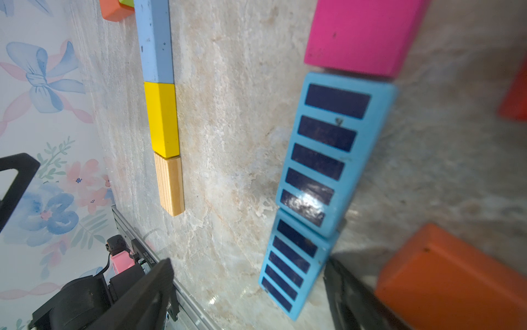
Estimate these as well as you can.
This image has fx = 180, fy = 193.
Along its own axes, the gripper should go toward the pink block @ <363, 32> by 0.033 metres right and 0.096 metres up.
The distance from the camera to the tan block @ <169, 172> is 0.176 metres.
The gap from the gripper tips to the orange block @ <445, 286> is around 0.072 metres.
The in-plane displacement between the gripper axis and the tan block @ <169, 172> amounts to 0.080 metres left and 0.003 metres up.
Seen from the camera, the pink block @ <363, 32> lies at a depth of 0.055 metres.
